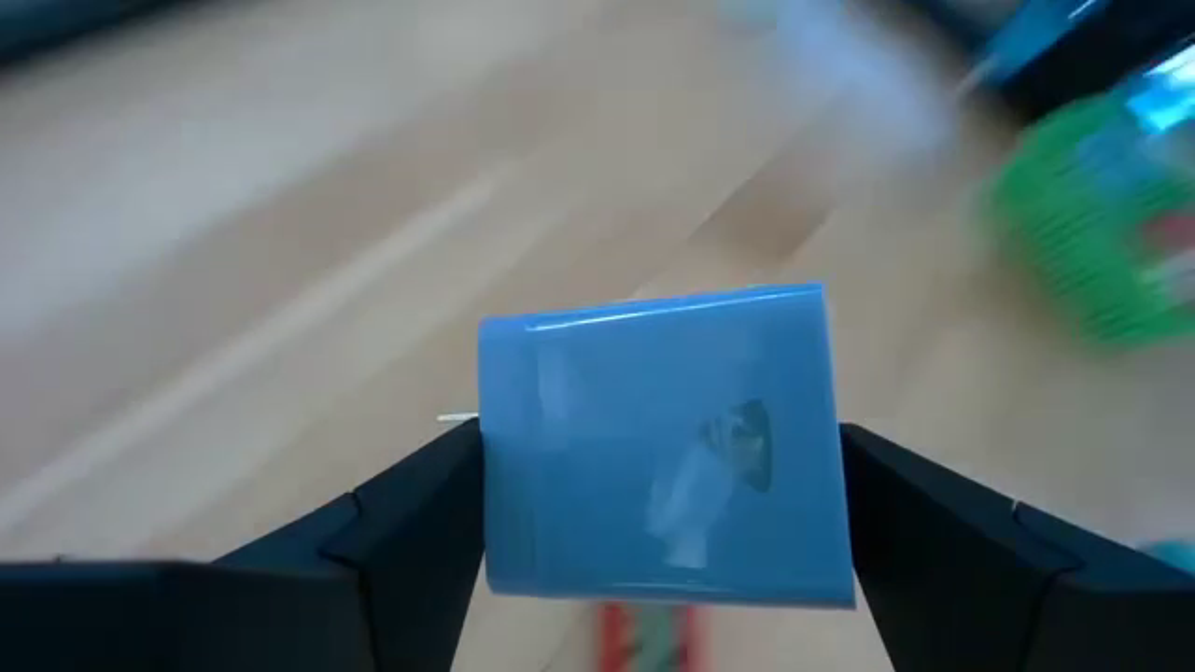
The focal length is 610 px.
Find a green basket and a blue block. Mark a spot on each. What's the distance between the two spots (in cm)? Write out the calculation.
Green basket: at (1080, 189), depth ≈ 35.5 cm
Blue block: at (665, 495), depth ≈ 9.0 cm
Gap in the image plane ≈ 29.7 cm
Depth gap = 35.5 − 9.0 = 26.5 cm
Straight-line distance = √(gap in the image plane² + depth gap²) = √(29.7² + 26.5²) = 39.8 cm
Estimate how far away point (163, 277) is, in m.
0.232
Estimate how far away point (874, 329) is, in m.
0.331
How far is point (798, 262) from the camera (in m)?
0.335
